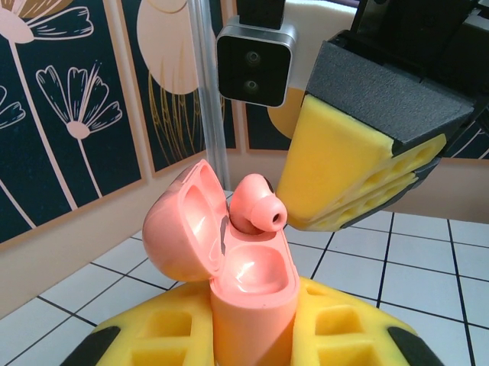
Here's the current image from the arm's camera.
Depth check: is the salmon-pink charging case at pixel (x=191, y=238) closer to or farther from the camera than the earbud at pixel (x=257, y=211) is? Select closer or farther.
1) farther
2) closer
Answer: 2) closer
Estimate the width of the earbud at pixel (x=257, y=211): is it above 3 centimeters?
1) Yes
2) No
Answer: 2) No
